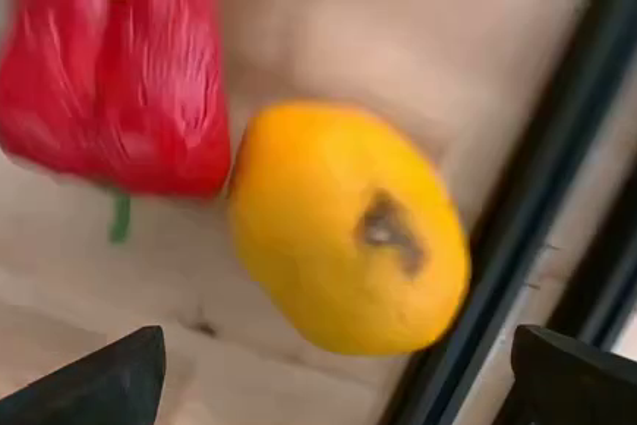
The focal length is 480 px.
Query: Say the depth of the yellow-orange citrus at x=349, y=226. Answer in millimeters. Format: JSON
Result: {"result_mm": 132}
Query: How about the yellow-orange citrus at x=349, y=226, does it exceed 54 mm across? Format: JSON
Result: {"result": true}
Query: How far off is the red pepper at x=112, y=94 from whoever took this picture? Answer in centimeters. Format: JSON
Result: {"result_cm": 11.2}
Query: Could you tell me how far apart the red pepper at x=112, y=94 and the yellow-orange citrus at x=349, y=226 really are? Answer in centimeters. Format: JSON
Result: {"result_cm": 6.8}
